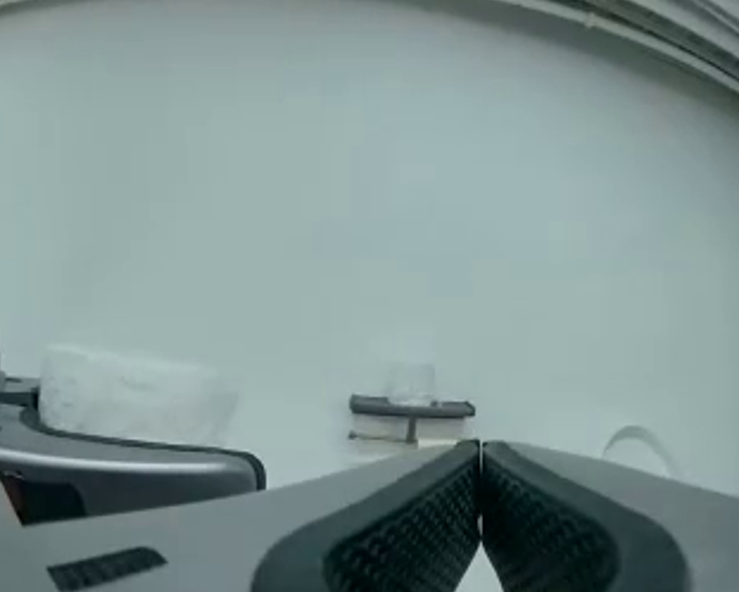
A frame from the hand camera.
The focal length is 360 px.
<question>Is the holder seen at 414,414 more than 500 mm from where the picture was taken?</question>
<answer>Yes</answer>
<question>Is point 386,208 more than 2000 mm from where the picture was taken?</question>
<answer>No</answer>
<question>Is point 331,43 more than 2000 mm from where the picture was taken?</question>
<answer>No</answer>
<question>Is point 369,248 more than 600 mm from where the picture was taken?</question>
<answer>Yes</answer>
